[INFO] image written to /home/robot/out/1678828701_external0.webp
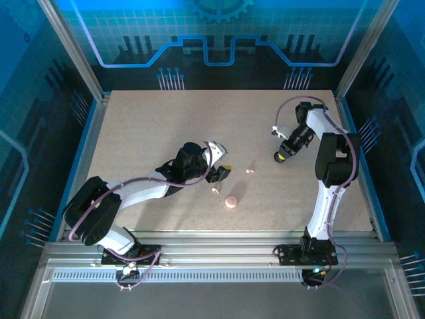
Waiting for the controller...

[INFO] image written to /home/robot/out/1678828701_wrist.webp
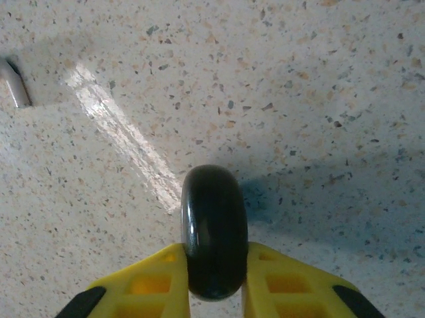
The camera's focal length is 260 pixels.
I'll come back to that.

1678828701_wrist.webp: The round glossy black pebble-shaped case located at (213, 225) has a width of 0.021 m.
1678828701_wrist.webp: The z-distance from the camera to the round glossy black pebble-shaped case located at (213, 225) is 0.078 m.
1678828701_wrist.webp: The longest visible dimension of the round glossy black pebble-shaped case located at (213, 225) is 0.044 m.
